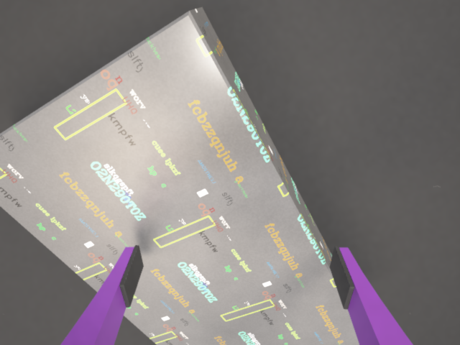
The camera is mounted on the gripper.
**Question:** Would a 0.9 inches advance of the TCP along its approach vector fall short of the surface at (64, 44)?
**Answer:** yes

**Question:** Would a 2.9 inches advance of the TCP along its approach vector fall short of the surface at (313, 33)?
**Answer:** no

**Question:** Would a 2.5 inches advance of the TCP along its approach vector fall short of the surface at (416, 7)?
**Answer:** no

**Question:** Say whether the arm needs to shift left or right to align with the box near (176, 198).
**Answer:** left

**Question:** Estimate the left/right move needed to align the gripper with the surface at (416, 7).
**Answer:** right 0.063 meters

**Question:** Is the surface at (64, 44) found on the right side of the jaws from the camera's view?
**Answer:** no

